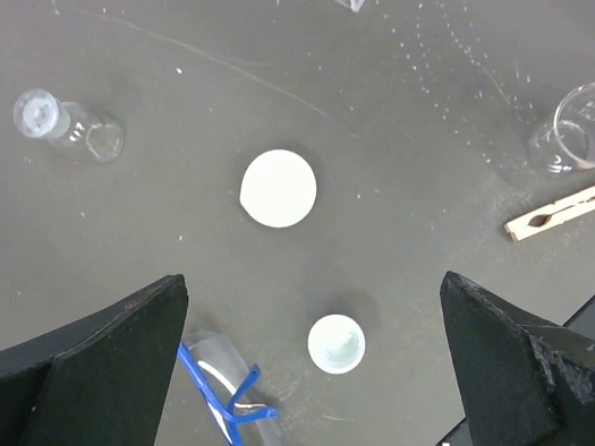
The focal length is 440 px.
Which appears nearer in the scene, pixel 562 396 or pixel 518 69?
pixel 562 396

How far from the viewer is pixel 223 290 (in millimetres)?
406

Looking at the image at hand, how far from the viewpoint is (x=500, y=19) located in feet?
1.219

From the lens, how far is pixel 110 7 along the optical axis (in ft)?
1.473

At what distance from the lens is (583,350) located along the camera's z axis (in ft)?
0.264

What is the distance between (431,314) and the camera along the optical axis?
36.8 centimetres

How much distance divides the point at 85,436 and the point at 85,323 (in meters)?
0.025

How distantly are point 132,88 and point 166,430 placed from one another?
32.9 cm

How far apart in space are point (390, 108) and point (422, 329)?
193 millimetres

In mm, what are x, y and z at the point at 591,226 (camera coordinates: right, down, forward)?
(236, 3, 347)

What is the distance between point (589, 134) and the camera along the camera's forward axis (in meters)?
0.339

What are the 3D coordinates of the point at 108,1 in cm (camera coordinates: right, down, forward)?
(-19.1, -22.3, 45.0)

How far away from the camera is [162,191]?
16.71 inches

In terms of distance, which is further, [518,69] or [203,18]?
[203,18]

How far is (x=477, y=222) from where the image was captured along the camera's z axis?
365mm

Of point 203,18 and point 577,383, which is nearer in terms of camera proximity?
point 577,383

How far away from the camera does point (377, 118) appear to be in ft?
1.271

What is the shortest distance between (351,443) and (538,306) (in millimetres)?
194

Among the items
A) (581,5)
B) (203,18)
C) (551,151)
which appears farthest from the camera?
(203,18)

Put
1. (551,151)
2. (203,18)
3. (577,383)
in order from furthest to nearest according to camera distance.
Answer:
1. (203,18)
2. (551,151)
3. (577,383)

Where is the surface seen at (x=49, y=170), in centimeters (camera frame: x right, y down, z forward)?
(-25.1, -5.3, 45.1)

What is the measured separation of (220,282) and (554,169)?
30.2cm

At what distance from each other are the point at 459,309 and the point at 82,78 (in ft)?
1.478
